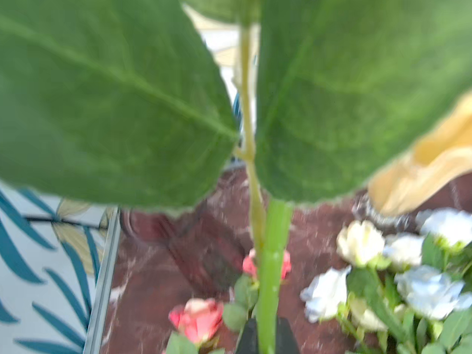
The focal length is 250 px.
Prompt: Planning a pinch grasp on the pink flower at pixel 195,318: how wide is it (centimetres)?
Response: 5.9 centimetres

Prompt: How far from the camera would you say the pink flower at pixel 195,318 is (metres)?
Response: 0.364 metres

